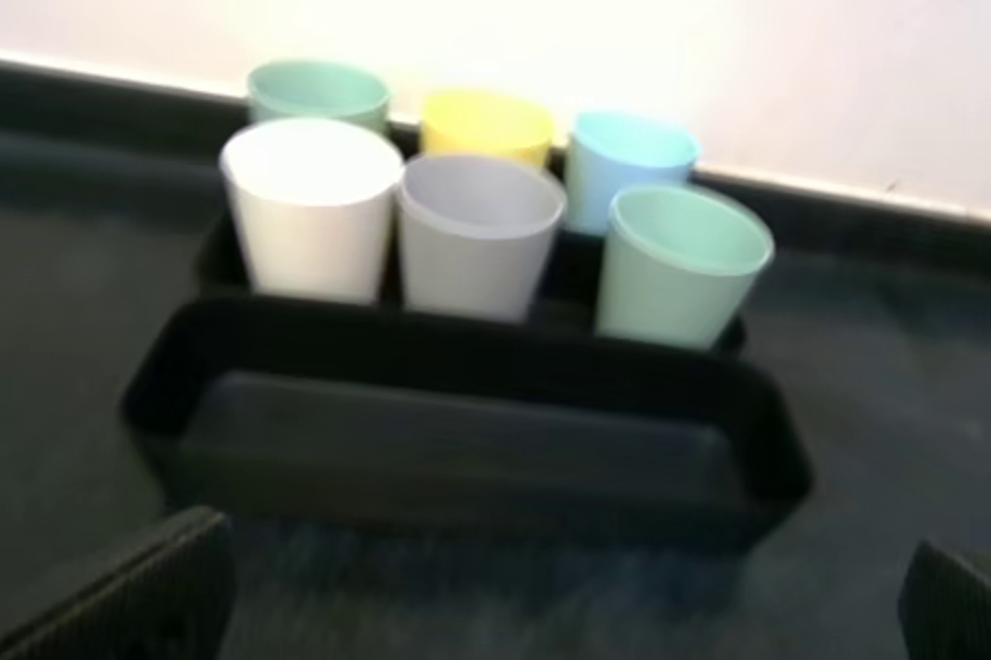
the stored white cup at 314,170 est. width: 6.7 centimetres
farther of the stored white cup at 314,170 and the yellow cup at 487,122: The yellow cup
estimated 3D distance, the yellow cup at 487,122 to the stored white cup at 314,170: 11.1 centimetres
